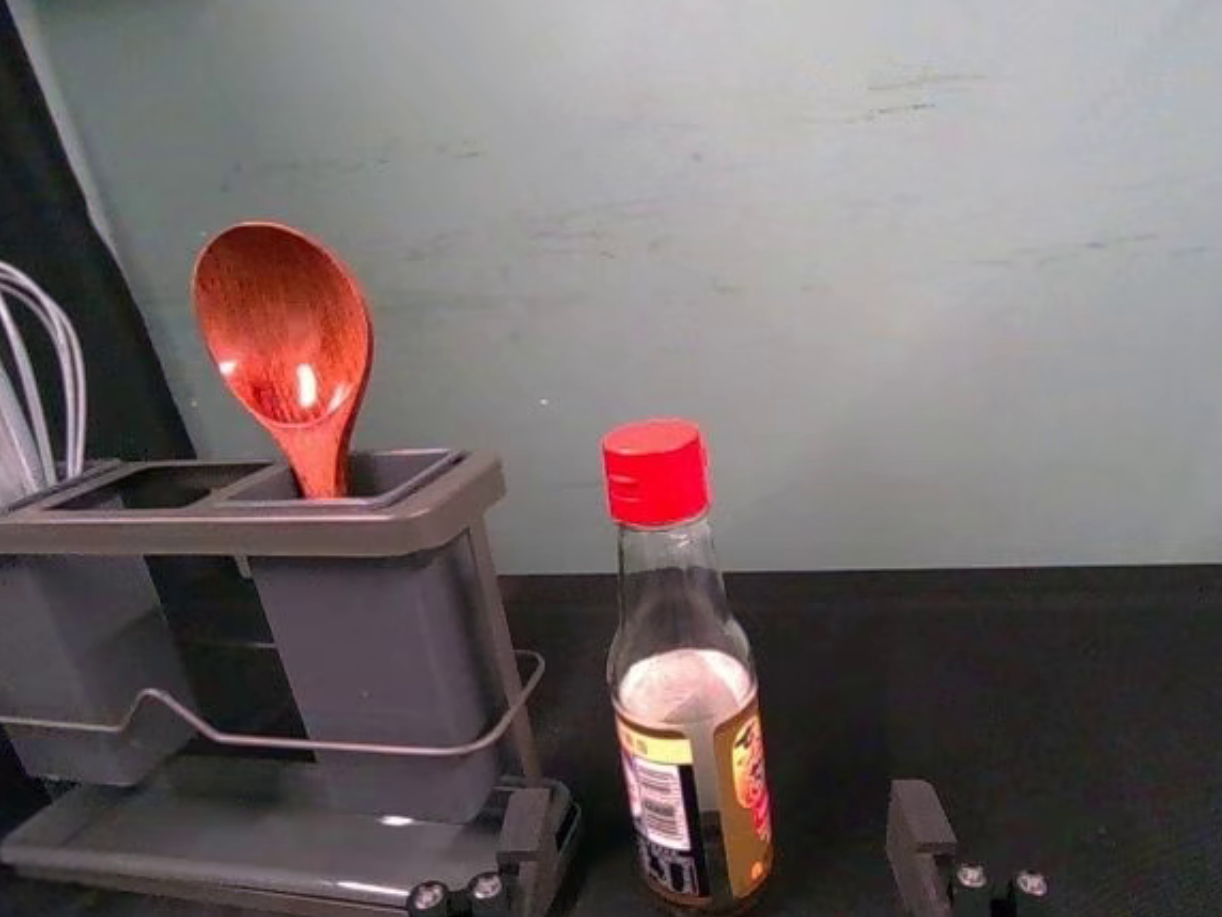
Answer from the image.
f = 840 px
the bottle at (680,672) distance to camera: 25.1cm
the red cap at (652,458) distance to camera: 23.5cm
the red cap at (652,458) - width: 2.8cm
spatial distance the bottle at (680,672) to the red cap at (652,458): 6.5cm
